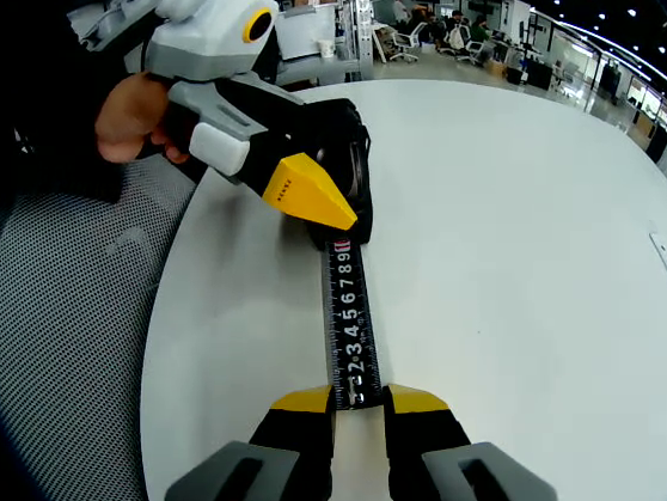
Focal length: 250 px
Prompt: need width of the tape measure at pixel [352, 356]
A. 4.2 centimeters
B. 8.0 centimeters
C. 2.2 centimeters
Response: C

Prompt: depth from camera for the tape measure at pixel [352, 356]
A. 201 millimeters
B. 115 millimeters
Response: B

